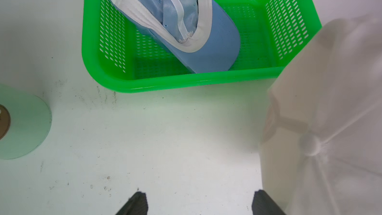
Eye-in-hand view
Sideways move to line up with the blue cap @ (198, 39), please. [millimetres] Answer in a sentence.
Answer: I'd say 6 mm left.
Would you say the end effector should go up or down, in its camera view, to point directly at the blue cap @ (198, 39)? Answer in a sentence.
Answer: Move the hand up.
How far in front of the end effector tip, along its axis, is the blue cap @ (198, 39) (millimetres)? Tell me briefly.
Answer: Close to 298 mm.
